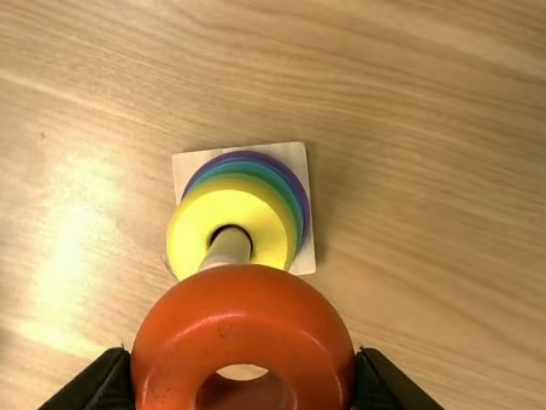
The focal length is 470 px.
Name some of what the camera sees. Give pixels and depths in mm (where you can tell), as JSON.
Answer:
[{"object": "peg", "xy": [230, 249], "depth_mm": 157}, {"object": "orange ring", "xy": [242, 375]}, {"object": "yellow ring", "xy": [217, 208]}]

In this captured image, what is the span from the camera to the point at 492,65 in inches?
12.13

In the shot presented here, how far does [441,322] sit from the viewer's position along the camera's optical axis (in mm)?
326

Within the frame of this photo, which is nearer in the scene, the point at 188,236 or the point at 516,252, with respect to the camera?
the point at 188,236

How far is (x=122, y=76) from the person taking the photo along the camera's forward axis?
30.1 centimetres

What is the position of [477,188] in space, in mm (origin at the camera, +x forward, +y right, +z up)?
(317, 135, 11)

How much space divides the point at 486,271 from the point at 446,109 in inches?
4.44

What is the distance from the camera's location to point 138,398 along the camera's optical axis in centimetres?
8.7

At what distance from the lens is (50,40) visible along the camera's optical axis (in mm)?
297

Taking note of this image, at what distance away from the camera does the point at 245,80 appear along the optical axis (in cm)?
30.4

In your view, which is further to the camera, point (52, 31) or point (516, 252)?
point (516, 252)

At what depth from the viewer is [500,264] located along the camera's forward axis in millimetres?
323

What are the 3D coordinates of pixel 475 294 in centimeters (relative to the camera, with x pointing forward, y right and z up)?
(32.5, 13.7, -6.1)

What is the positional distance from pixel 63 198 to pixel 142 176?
5.7cm

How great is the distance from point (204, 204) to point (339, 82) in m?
0.170

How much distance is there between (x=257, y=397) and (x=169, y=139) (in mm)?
233

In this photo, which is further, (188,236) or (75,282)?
(75,282)

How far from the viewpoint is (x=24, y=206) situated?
30.9 centimetres
